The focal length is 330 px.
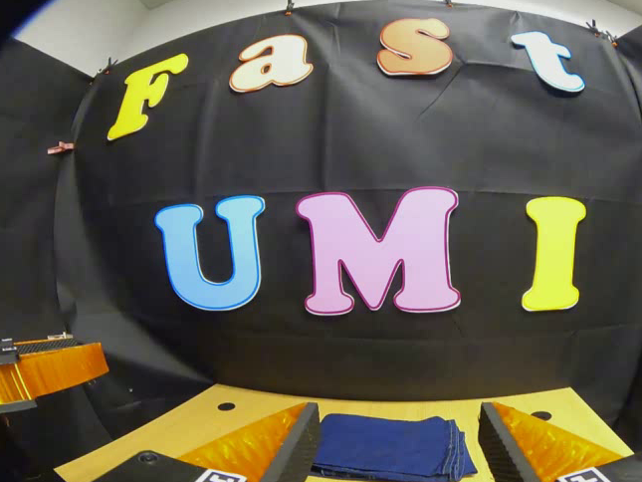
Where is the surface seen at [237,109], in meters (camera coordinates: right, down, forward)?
(-0.248, -0.411, 0.802)

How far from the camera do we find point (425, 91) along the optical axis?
2.221 feet

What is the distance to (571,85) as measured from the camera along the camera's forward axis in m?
0.580

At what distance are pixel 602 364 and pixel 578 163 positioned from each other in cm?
61.9

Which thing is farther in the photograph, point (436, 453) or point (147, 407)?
point (147, 407)

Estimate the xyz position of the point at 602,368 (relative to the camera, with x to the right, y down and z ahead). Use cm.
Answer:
(73.2, 38.3, 53.5)

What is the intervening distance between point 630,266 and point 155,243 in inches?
51.68

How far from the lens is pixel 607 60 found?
0.529m

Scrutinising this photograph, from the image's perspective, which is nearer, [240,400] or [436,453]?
[436,453]

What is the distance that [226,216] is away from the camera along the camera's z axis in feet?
2.583

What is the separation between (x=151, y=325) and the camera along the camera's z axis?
34.23 inches

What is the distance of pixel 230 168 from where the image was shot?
0.797 m

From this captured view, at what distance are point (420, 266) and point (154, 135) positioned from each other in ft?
2.972

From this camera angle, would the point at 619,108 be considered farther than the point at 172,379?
No

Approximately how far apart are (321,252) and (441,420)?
0.524 m

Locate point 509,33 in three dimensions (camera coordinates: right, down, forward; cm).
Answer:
(48.3, -71.0, 62.1)

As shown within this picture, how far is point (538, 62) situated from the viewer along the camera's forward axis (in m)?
0.604

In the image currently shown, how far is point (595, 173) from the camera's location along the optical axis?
0.564 m

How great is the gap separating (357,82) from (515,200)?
0.506 metres

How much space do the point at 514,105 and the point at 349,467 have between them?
0.980m

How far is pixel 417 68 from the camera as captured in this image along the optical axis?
69.0 centimetres
